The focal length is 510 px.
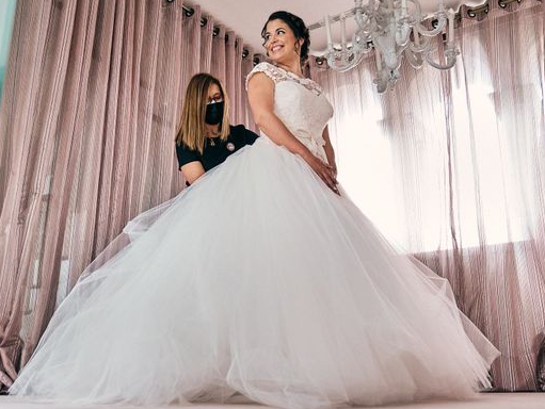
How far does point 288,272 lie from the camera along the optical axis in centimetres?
138

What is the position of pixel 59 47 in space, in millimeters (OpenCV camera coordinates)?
(-1007, -743, 2413)

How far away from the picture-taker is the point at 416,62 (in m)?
2.24

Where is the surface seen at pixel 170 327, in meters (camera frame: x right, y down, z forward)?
(-0.28, 0.34, 1.41)

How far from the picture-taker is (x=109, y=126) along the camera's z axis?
257 cm

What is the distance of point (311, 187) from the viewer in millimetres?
1695

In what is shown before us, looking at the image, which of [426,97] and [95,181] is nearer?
[95,181]

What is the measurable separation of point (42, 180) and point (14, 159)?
14 cm

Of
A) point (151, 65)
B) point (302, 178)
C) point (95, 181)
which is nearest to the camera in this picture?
point (302, 178)

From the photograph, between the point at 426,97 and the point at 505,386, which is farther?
the point at 426,97

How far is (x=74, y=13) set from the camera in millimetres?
2496

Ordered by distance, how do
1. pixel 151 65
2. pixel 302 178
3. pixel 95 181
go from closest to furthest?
pixel 302 178, pixel 95 181, pixel 151 65

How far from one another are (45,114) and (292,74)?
1135mm

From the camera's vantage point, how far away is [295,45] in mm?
2226

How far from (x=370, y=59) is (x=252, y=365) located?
285cm

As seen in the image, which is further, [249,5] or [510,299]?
[249,5]

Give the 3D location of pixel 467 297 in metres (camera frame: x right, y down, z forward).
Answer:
(1.11, 0.53, 2.87)

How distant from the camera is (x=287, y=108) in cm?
202

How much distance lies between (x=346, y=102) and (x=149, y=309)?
8.50 feet

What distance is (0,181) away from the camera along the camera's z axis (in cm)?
211

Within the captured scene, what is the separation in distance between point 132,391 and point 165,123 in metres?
1.92

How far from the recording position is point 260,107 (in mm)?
1980

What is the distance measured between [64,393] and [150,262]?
0.45 m
